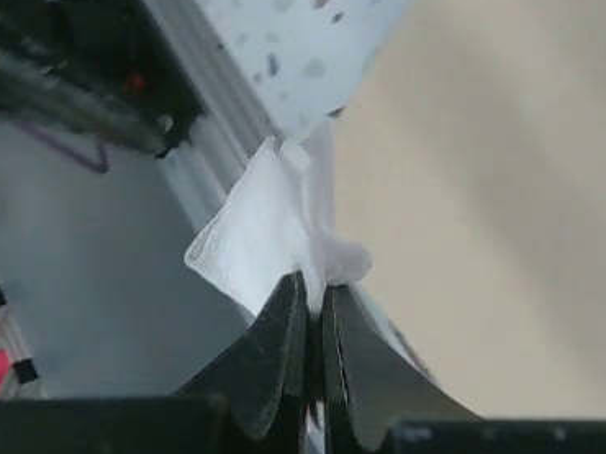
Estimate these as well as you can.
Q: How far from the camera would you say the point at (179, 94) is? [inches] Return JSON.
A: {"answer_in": 19.6}
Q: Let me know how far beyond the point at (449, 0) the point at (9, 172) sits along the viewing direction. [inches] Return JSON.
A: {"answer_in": 17.2}
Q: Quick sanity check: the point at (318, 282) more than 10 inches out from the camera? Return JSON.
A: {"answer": false}
